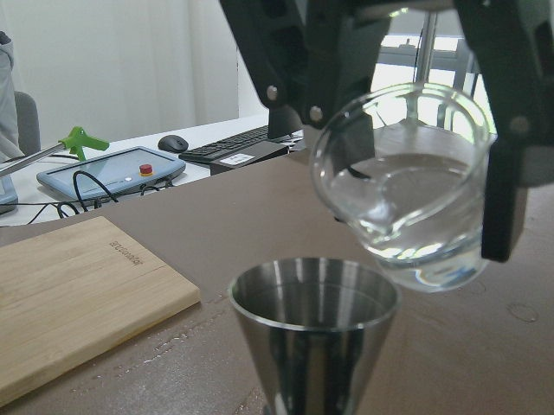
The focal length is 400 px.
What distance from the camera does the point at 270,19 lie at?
14.4 cm

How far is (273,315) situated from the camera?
0.418 feet

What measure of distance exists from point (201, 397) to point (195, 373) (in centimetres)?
2.5

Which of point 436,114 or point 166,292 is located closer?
point 436,114

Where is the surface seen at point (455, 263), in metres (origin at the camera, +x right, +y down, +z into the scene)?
(0.060, 0.018, 0.136)

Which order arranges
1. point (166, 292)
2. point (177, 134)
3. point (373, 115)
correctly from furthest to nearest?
point (177, 134) > point (166, 292) > point (373, 115)

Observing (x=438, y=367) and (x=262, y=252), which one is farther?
(x=262, y=252)

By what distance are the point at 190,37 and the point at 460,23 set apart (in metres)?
2.56

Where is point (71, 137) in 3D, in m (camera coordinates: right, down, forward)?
(-0.508, -0.177, 0.990)

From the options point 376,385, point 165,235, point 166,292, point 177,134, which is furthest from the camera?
point 177,134

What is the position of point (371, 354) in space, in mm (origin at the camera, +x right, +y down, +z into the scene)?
(24, 37, 102)

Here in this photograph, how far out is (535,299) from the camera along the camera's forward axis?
445 millimetres

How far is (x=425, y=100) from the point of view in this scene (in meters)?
0.12

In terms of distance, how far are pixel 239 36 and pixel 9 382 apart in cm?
32.1

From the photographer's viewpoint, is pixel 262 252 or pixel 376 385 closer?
pixel 376 385

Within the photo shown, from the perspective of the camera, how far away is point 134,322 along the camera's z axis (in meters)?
0.38

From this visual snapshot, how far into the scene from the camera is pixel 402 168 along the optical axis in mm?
126

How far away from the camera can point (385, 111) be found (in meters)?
0.12

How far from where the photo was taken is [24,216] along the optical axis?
2.690 feet

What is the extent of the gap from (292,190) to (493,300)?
14.63 inches

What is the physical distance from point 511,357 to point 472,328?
0.04 meters

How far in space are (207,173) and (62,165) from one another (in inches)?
15.14

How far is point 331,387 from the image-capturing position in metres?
0.10
